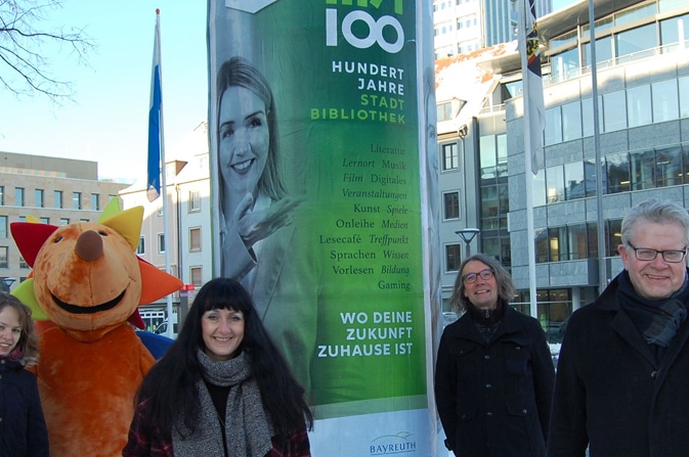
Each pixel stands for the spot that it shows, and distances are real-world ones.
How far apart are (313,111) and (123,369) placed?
1645 millimetres

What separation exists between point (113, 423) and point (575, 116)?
137 feet

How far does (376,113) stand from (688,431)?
2.52 metres

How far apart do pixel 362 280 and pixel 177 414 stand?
167 cm

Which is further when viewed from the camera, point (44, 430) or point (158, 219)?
point (158, 219)

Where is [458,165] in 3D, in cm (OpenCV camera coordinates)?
(699, -388, 5159)

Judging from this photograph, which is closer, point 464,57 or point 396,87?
point 396,87

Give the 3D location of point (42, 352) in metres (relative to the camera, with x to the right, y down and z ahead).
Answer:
(-1.48, 0.61, 4.14)

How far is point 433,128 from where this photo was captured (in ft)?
16.0

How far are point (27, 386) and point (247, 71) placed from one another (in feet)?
6.62

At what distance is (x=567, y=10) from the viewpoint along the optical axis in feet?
142

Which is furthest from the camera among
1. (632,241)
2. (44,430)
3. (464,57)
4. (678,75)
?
(464,57)

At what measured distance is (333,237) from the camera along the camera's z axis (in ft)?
14.5

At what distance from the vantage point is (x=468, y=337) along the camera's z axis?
4.45 meters

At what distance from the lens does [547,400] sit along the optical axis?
4471 millimetres

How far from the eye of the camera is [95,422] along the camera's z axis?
402cm

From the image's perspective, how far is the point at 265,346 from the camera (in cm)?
314

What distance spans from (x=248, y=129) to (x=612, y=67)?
40733 millimetres

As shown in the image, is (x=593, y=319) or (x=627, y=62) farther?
(x=627, y=62)

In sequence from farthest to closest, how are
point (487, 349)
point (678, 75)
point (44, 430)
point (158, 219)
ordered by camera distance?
point (158, 219) > point (678, 75) > point (487, 349) > point (44, 430)

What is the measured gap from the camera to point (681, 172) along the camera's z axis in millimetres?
38985

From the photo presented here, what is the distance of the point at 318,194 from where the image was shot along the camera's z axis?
4431 mm

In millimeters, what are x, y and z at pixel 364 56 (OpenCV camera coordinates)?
(112, -923, 4568)
